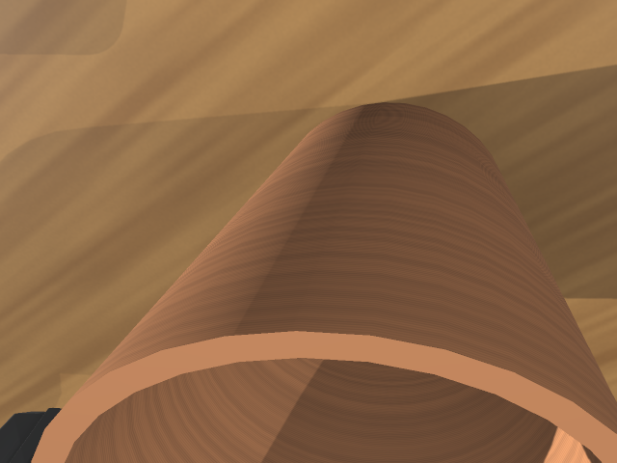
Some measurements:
Measured in the wrist cam image, the cup's vertical distance from the end effector's aim line is 3.8 centimetres up.
The side offset from the fingertips to the point at (375, 168) works out to 0.2 centimetres left.
Ignoring sideways offset, the point at (375, 168) is ahead of the fingertips along the tool axis by 1.5 centimetres.
Along the camera's viewing axis, the cup is 5.6 centimetres out.
